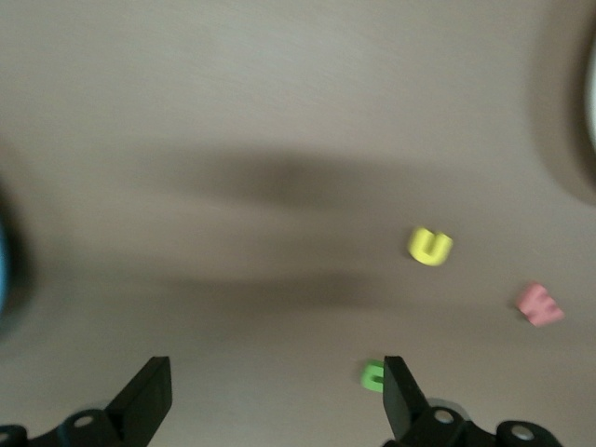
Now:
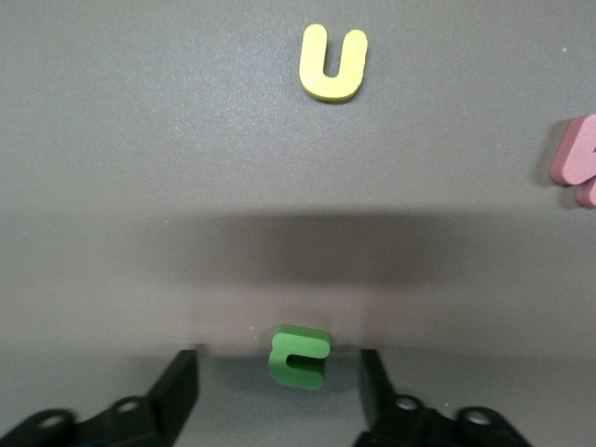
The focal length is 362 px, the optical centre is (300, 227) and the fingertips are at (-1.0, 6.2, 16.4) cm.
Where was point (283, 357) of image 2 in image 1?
[369, 376]
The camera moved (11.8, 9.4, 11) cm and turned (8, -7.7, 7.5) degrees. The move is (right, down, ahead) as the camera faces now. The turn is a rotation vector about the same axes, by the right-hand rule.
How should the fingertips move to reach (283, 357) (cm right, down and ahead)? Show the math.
In image 1: (369, 376)
Lens distortion: small
Without the rotation = (369, 376) rotated by (-8, 7.7, -7.5) degrees = (453, 432)
Shift in x = 453 - 283 = 170 px
Pixels from centre = 453 - 300 = 153 px
Depth = (focal length · move right - pixels from centre · move ahead) / shift = (362 · 11.8 - 153 · 11) / 170 = (4271.6 - 1683) / 170 = 2588.6 / 170 = 15.2 cm
Right of the camera = (x - centre x) · depth / focal length = (283 - 300) · 15.2 / 362 = -0.7 cm
Down from the camera = (y - centre y) · depth / focal length = (357 - 227) · 15.2 / 362 = 5.5 cm
From the fingertips = (right, down, depth) - fingertips = (-0.7, 5.5, 15.2) - (-1.0, 6.2, 16.4) = (0.3, -0.7, -1.2) cm
Between the fingers? yes
